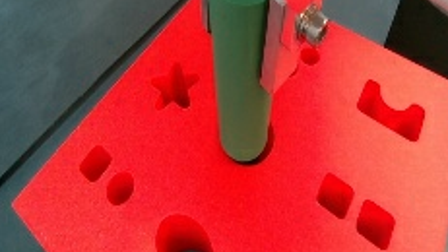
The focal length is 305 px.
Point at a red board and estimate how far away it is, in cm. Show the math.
Location: (121, 223)
Edge pixels: (57, 151), (446, 232)
Size in pixels = sqrt((446 - 57)**2 + (232 - 151)**2) = 397 px
Actual size ~ 24.9 cm
Distance = focal length * actual size / size in pixels = 305 * 24.9 / 397 = 19.1 cm
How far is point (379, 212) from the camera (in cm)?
18.2
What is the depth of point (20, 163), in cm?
26.6
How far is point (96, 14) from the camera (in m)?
0.301
